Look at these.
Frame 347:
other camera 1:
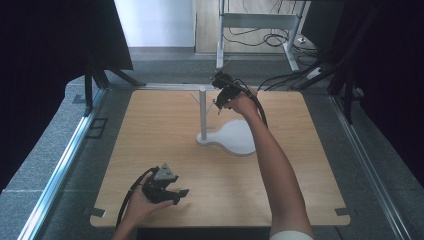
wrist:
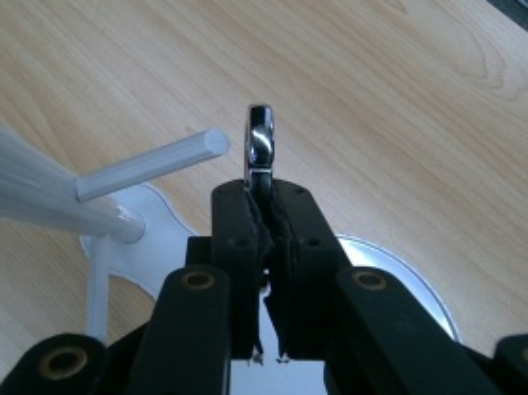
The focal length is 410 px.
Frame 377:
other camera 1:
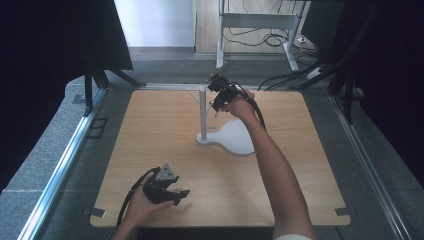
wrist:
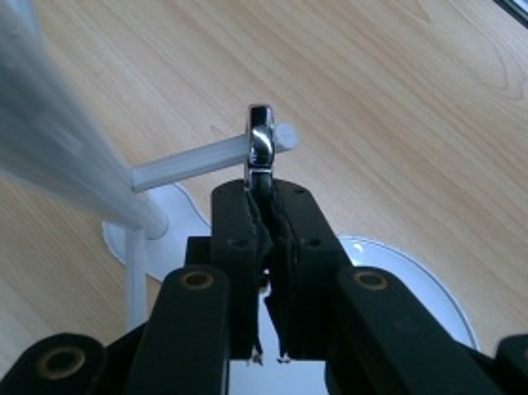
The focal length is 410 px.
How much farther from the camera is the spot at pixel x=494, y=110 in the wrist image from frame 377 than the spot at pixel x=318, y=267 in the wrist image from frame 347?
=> 0.216 meters.
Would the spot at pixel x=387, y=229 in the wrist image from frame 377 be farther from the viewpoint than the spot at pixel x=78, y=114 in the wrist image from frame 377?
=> Yes.
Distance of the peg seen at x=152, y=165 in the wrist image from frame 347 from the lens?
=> About 0.103 meters.
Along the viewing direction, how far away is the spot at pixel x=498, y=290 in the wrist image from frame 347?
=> About 0.273 meters.
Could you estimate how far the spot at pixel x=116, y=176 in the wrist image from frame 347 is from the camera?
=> About 0.109 meters.
